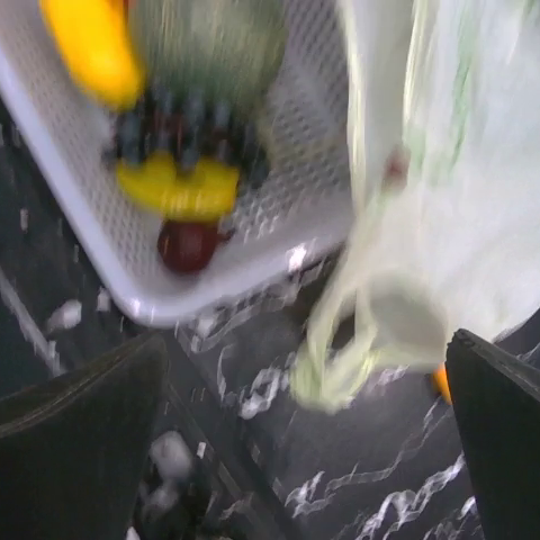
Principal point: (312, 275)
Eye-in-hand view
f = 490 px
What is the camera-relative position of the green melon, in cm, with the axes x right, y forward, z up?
(-7.2, 33.1, 15.9)
